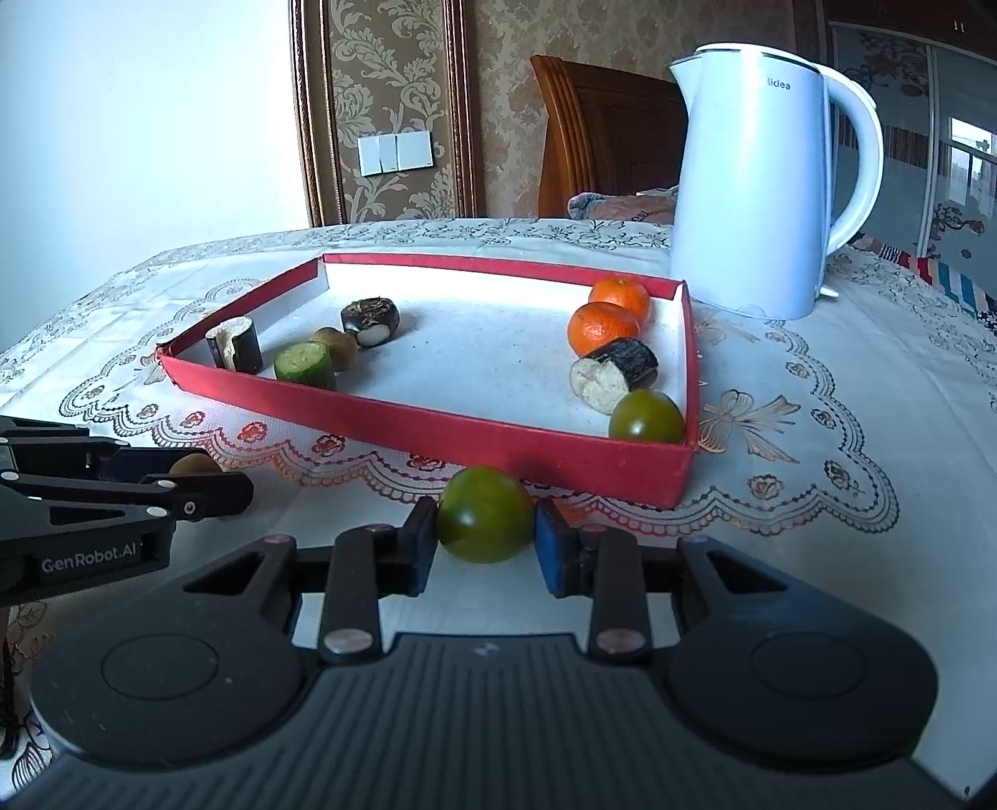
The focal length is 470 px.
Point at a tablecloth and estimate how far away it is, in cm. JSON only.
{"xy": [810, 561], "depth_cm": 14.2}
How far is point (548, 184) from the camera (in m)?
1.177
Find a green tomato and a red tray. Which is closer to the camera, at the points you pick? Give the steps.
Green tomato: pixel (485, 522), depth ~ 12.8 cm
Red tray: pixel (499, 437), depth ~ 18.1 cm
Depths: 12.8 < 18.1
Closer to the camera: green tomato
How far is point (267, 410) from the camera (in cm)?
24.2
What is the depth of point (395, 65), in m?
0.839
